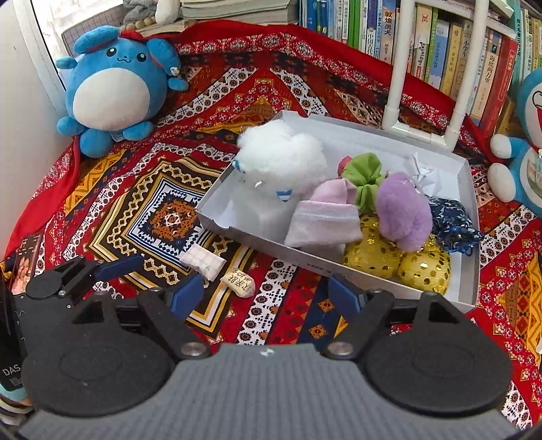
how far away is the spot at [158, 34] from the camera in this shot 32.3 centimeters
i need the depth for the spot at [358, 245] 21.3 centimeters
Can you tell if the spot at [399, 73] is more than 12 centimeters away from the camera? Yes
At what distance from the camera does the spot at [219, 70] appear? 38.5 centimeters
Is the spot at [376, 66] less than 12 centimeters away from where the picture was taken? No
